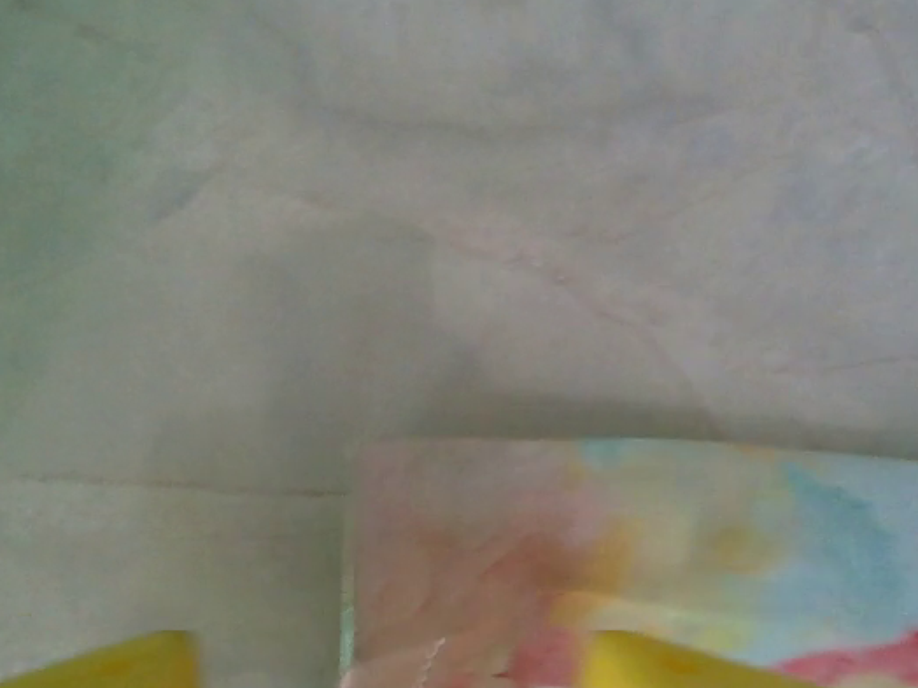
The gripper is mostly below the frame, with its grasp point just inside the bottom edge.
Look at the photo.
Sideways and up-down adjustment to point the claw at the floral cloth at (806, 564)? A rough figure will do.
Shift it 7 centimetres right and 0 centimetres up.

